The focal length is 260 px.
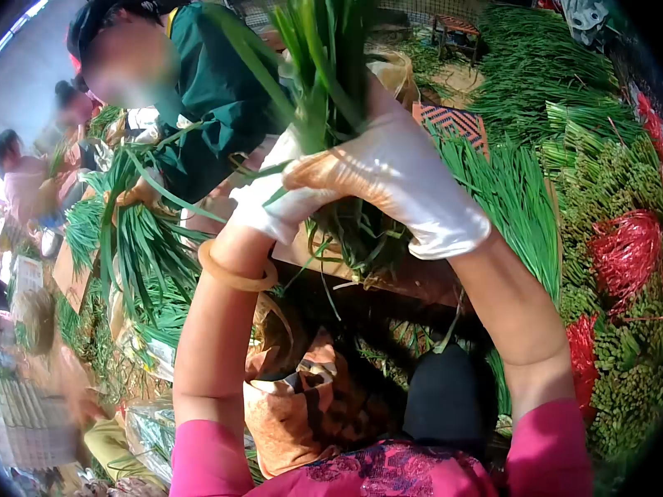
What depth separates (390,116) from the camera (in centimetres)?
13.2

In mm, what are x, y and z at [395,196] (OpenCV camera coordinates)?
(37, -30, 142)

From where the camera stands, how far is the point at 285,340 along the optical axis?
2.001 feet

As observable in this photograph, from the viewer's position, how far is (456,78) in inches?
48.47

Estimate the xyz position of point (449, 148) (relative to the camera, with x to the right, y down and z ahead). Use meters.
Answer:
(0.293, -0.244, 0.544)

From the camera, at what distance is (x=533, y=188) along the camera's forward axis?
0.471 meters

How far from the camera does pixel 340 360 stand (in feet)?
2.102

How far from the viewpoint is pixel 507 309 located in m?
0.167

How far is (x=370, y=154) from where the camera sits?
13.6 cm

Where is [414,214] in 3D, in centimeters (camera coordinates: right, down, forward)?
(4.9, -2.0, 14.4)

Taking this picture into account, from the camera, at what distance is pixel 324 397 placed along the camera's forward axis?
40.7cm

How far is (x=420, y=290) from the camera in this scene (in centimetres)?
46.8
